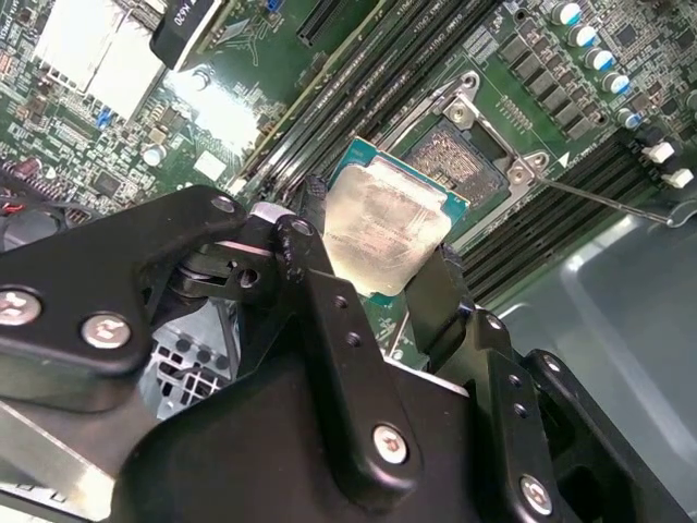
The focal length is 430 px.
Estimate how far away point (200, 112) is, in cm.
20.6
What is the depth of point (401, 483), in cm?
5.7
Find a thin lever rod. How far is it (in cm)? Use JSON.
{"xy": [610, 203], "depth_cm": 22.5}
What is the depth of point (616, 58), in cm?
19.1
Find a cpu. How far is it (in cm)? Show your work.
Location: (383, 229)
Edge pixels: (327, 194), (428, 255)
Apparent span = √((428 - 327)² + (255 - 194)²) = 118 px
True span ≈ 4.1 cm
Depth = focal length · true span / apparent span = 430 · 4.1 / 118 = 14.9 cm
